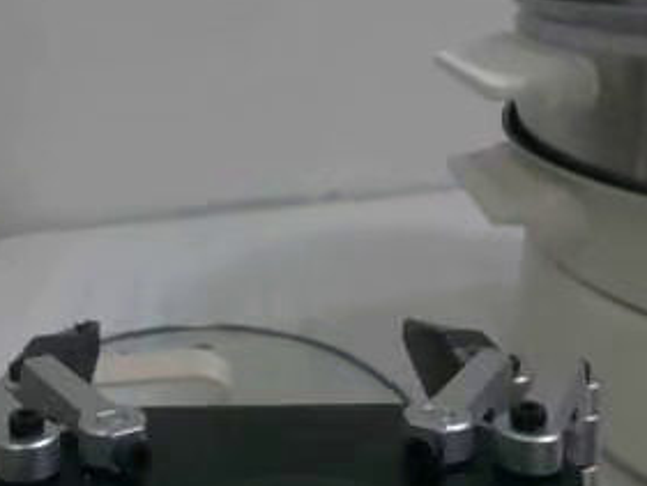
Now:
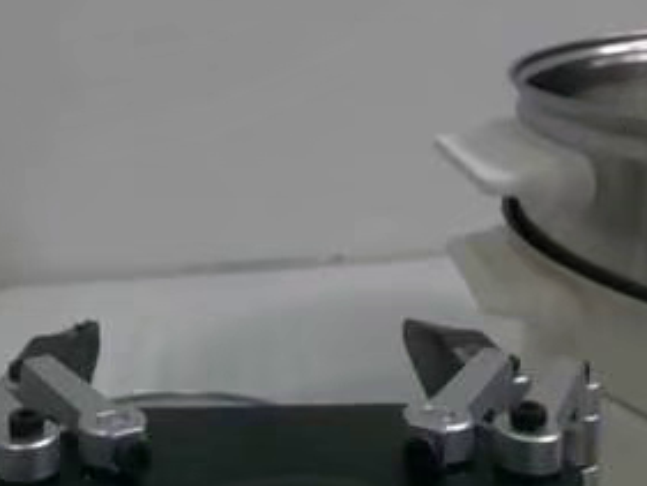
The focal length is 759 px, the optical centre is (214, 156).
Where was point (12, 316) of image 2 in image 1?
[13, 267]
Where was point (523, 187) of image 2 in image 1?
[524, 91]
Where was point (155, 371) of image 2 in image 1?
[158, 310]
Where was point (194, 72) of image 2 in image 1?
[185, 12]
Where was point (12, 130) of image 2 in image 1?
[3, 76]
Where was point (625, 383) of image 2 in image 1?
[625, 280]
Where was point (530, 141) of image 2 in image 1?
[531, 48]
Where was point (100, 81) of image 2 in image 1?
[90, 24]
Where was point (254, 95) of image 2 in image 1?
[246, 34]
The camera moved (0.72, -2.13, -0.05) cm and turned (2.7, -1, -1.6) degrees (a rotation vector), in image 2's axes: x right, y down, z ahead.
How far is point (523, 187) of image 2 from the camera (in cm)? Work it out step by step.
In image 1: (524, 91)
Lens distortion: small
Without the rotation = (524, 91) rotated by (-2.7, 1, 1.6) degrees = (540, 135)
Disparity in y = 135 - 187 = -52 px
Pixels from centre = 135 - 156 = -21 px
Depth = (focal length × move down - pixels from centre × move ahead) / disparity = (759 × (-2.13) - (-21) × (-0.05)) / (-52) = (-1616.67 - 1.05) / (-52) = -1617.72 / (-52) = 31.1 cm
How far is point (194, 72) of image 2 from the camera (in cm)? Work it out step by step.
In image 1: (185, 12)
Lens distortion: small
Without the rotation = (185, 12) rotated by (-2.7, 1, 1.6) degrees = (202, 48)
Disparity in y = 48 - 72 = -24 px
Pixels from centre = 48 - 156 = -108 px
Depth = (focal length × move down - pixels from centre × move ahead) / disparity = (759 × (-2.13) - (-108) × (-0.05)) / (-24) = (-1616.67 - 5.4) / (-24) = -1622.07 / (-24) = 67.6 cm
